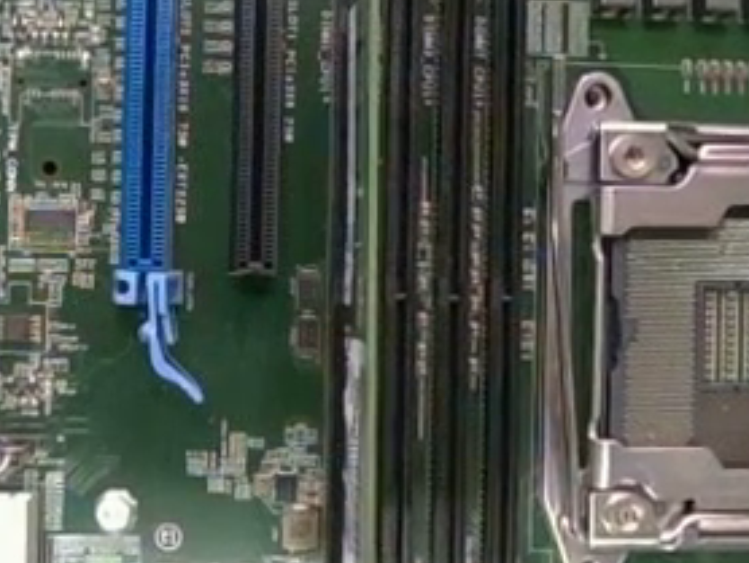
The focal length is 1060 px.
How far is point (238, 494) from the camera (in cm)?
20.8
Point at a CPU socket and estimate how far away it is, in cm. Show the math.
Location: (742, 397)
Endpoints: (741, 129), (745, 549)
Size in pixels = √((745 - 741)² + (549 - 129)²) = 420 px
Actual size ≈ 8.4 cm
Distance from the camera = focal length × actual size / size in pixels = 1060 × 8.4 / 420 = 21.2 cm
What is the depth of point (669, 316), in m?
0.211
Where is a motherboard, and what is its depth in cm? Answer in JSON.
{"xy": [251, 114], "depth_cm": 20.8}
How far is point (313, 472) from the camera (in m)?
0.209
